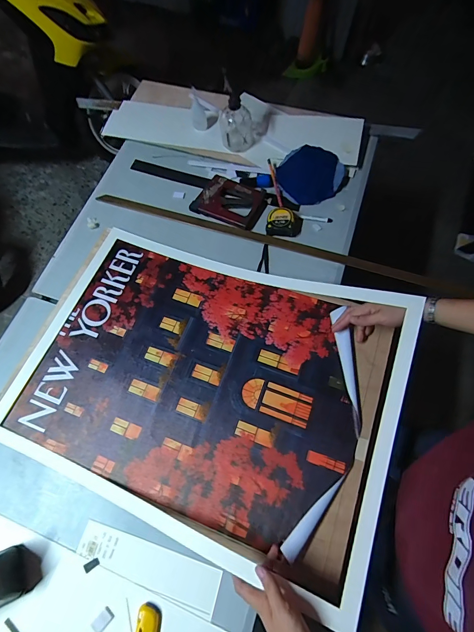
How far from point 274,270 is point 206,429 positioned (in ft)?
1.288

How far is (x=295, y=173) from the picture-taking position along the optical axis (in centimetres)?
89.4

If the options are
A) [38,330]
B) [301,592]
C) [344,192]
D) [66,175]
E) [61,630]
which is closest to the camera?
[301,592]

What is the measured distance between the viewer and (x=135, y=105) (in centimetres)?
99.4

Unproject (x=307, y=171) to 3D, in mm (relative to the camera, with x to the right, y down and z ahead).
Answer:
(188, -389, 897)

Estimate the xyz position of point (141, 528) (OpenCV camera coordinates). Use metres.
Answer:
(-0.174, 0.386, 0.617)

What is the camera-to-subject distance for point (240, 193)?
87.5 cm

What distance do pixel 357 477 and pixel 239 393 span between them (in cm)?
26.4

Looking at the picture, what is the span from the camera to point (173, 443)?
0.659 m

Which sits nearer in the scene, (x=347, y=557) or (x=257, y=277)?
(x=347, y=557)

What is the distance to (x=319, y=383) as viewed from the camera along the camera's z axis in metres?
0.689

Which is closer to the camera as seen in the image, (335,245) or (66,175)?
(335,245)

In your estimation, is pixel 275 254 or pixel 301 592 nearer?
pixel 301 592

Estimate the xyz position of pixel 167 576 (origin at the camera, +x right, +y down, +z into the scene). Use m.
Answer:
(-0.120, 0.450, 0.588)

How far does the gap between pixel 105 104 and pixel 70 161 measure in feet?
3.099

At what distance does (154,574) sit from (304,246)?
0.731m

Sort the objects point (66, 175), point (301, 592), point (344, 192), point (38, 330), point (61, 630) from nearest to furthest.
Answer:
point (301, 592), point (61, 630), point (38, 330), point (344, 192), point (66, 175)

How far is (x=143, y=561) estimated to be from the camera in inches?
23.49

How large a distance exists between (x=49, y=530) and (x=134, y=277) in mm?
529

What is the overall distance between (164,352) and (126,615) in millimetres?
450

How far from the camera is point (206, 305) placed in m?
0.770

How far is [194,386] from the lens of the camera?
2.300ft

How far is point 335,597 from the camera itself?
0.555 m
